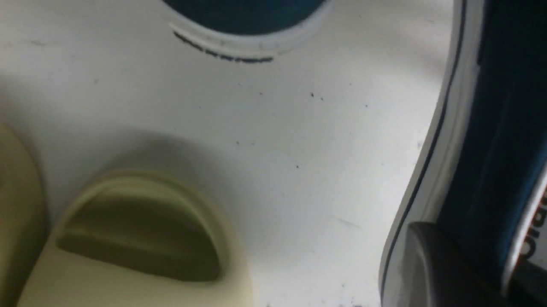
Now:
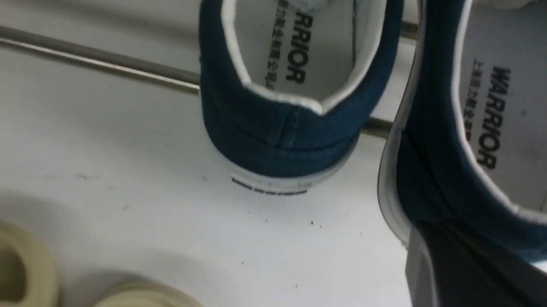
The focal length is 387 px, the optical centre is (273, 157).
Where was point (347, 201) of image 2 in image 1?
[356, 68]
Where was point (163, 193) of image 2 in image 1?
[138, 63]
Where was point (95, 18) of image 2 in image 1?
out of view
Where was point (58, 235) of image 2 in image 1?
[21, 114]
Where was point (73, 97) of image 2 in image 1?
out of view
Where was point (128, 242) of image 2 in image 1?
[105, 121]
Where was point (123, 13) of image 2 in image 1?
out of view
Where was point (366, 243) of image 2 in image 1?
[374, 115]
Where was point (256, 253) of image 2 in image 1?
[252, 130]
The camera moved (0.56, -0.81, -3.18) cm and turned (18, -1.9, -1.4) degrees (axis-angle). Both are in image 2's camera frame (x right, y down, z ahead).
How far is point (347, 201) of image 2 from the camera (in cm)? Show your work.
Match in image 1: (356, 68)
Lens distortion: small
Without the rotation = (356, 68) rotated by (-18, 1.9, 1.4) degrees = (368, 193)
Parallax in x = 368 − 347 = 21 px
Pixels from centre = 368 − 273 = 95 px
Depth = (focal length × move right − pixels from centre × move ahead) ÷ parallax = (387 × 0.56 − 95 × (-3.18)) ÷ 21 = (216.72 − (-302.1)) ÷ 21 = 518.82 ÷ 21 = 24.7 cm
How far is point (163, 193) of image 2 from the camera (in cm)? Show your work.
Match in image 1: (138, 63)
Lens distortion: small
Without the rotation = (138, 63) rotated by (-18, 1.9, 1.4) degrees = (156, 184)
Parallax in y = 184 − 193 = -9 px, too small to triangulate
Depth by eye ≈ 24.5 cm
